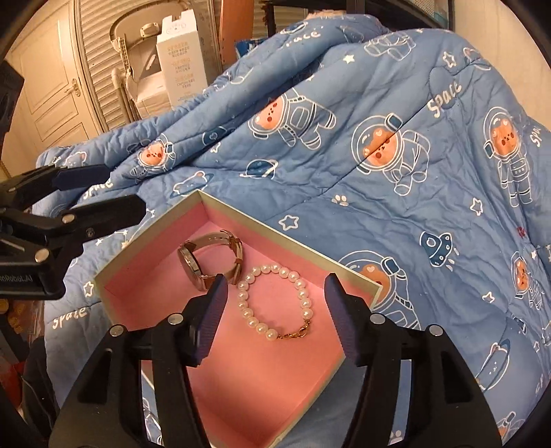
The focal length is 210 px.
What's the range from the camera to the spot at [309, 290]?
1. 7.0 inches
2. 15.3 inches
1
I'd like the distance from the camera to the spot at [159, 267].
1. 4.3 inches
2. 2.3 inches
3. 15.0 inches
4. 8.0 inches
4
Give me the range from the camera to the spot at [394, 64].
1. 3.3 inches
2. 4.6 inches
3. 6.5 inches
3
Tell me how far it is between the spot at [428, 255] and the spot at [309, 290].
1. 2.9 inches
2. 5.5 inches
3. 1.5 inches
2
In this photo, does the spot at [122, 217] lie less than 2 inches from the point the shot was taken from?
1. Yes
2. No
2
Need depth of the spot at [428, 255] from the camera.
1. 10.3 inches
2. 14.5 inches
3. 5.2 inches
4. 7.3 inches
4
